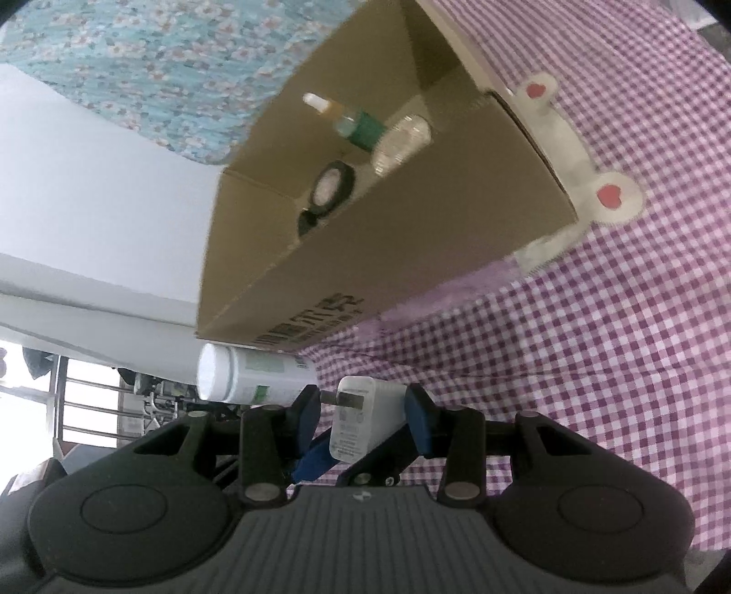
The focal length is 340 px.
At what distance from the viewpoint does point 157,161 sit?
885 millimetres

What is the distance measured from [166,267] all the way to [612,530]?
3.273 ft

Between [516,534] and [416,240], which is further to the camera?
[416,240]

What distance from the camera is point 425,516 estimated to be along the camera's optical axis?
49 millimetres

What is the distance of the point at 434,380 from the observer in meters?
0.22

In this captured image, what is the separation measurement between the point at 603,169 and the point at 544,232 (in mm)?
58

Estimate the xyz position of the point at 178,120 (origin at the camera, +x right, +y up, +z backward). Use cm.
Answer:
(-60.0, 62.0, -87.2)

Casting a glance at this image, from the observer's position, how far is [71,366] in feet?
4.81

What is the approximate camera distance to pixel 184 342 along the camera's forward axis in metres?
0.96

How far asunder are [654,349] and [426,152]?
0.14 m

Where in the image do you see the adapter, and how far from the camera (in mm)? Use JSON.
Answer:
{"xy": [365, 420], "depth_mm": 131}

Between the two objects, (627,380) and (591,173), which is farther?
(591,173)

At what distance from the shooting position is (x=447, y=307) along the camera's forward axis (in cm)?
22.3

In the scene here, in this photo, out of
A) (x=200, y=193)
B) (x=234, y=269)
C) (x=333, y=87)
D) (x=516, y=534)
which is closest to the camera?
(x=516, y=534)

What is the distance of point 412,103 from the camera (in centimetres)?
28.9

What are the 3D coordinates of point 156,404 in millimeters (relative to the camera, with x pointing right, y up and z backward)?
(-844, -387, -1182)

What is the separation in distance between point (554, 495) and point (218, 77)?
42.98 inches

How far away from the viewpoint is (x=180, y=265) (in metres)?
0.86
